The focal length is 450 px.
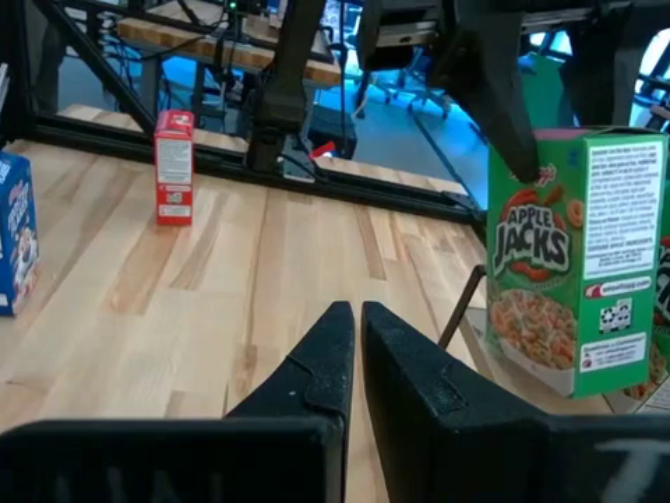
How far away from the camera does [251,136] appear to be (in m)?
0.704

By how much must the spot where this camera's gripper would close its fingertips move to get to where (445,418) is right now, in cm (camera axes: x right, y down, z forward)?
(0.7, 0.3, -5.1)

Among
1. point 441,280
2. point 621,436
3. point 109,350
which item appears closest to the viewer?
point 621,436

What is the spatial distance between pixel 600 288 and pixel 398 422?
0.166 meters

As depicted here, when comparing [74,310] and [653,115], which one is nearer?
[74,310]

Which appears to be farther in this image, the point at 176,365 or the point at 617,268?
the point at 176,365

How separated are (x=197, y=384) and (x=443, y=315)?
0.984 ft

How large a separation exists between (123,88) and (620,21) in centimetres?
61.8

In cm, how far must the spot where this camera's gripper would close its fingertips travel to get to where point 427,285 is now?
50.1

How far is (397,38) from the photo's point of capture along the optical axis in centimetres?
21.7

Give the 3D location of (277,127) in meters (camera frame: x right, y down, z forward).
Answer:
(-0.089, -0.188, 0.694)

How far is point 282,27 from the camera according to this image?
1.935ft

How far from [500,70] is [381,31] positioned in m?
0.058

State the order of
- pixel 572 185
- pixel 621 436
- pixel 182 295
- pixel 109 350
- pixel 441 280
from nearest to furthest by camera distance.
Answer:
pixel 621 436
pixel 572 185
pixel 109 350
pixel 182 295
pixel 441 280

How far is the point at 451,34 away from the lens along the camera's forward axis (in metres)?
0.211

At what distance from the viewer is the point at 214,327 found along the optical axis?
439 mm

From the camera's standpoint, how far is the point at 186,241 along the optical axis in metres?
0.546

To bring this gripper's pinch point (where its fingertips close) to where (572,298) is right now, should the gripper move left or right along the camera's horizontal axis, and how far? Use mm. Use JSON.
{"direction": "right", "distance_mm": 98}

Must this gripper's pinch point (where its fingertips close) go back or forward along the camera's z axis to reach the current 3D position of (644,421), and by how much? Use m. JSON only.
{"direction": "back", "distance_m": 0.071}

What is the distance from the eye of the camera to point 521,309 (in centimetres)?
23.9

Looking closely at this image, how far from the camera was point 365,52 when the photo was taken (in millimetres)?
226

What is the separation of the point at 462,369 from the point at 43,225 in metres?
0.556

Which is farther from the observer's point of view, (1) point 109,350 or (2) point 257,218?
(2) point 257,218

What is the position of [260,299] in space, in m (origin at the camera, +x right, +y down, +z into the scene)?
(-0.080, 0.052, 0.490)

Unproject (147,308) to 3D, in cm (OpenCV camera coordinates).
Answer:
(-18.2, 5.5, 43.8)

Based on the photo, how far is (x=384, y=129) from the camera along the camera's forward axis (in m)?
4.055

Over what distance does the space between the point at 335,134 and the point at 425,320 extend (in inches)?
67.25
